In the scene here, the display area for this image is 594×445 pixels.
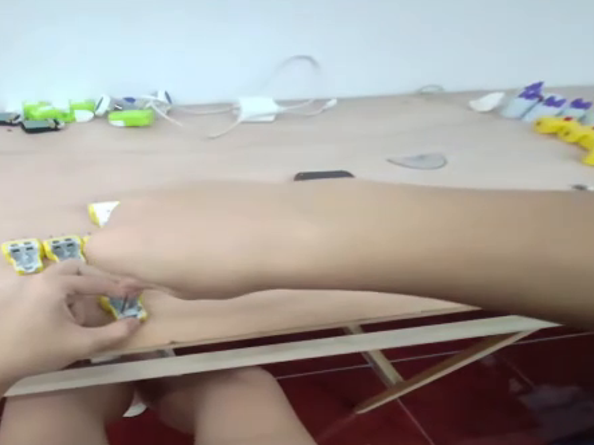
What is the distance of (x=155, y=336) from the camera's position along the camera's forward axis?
1.057 feet

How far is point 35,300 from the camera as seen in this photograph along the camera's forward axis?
0.802 feet

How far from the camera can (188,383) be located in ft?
1.94

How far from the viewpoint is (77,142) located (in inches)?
23.69

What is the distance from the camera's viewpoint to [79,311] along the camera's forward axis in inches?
11.85

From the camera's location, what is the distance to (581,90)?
3.202ft
